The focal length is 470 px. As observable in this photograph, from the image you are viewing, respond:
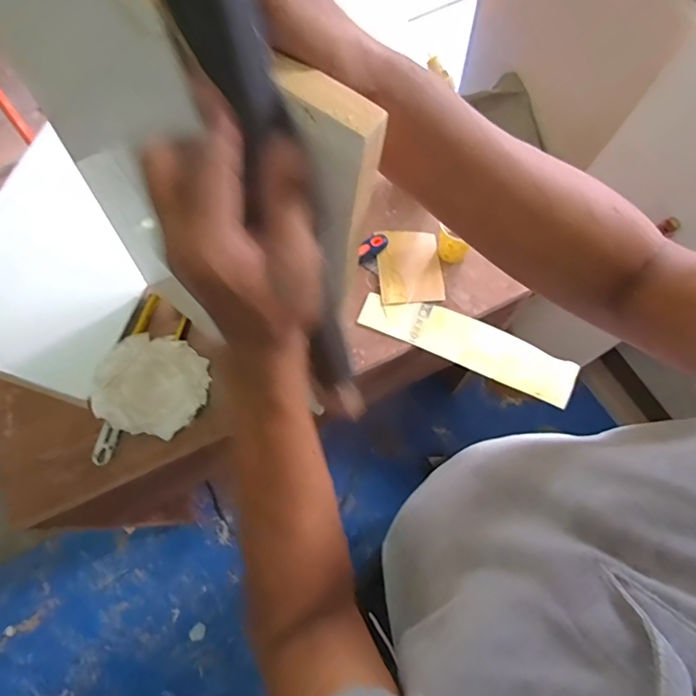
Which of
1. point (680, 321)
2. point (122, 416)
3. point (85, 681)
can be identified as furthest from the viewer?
point (85, 681)

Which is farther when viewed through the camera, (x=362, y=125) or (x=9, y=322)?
(x=9, y=322)

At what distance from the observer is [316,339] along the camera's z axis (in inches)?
13.08

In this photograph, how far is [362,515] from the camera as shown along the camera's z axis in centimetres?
140.8

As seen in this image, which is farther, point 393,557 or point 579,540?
point 393,557

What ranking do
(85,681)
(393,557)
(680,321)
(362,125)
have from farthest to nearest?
(85,681) > (393,557) > (680,321) > (362,125)

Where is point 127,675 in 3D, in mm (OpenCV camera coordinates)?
(-624, 925, 1326)

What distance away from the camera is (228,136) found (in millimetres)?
232

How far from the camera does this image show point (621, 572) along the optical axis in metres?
0.215

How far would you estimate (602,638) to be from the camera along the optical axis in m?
0.196

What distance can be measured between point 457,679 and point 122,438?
67.8cm

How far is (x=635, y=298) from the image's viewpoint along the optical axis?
0.326 meters

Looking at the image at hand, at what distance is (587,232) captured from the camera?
1.032ft

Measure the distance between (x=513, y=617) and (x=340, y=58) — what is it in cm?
29.9

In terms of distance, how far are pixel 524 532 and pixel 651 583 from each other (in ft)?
0.295

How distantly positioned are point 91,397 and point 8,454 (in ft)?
0.509

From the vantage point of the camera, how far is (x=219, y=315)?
27.0cm

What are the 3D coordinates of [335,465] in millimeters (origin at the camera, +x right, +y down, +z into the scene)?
(-37, 359, 1429)

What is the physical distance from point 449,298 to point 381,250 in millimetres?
150

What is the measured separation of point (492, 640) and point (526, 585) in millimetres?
34

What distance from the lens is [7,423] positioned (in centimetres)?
77.6

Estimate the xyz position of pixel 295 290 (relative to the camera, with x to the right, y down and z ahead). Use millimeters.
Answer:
(-29, -32, 261)

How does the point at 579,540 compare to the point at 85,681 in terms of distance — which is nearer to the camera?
the point at 579,540
